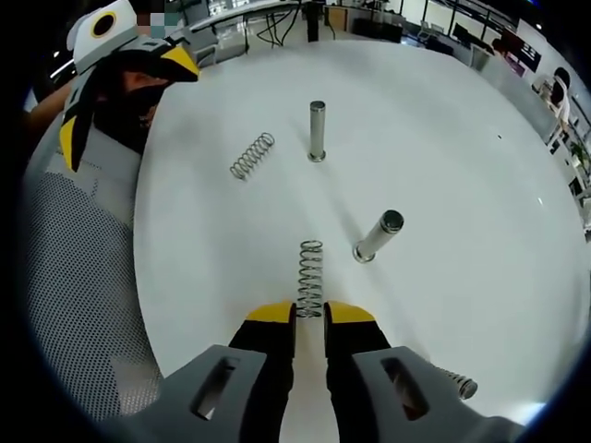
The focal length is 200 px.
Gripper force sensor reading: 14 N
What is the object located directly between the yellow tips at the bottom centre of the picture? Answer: A metal coil spring
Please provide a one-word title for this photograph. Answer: Assembly
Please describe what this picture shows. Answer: A gripper with yellow-tipped fingers is positioned at a metal spring on a white table, with another spring and several metal pins nearby and a second gripper at the upper left.
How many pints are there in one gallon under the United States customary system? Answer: There are eight pints in one United States gallon.
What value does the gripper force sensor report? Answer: The gripper force sensor reports 14 N.
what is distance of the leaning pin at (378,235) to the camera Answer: roughly 9.1 centimeters
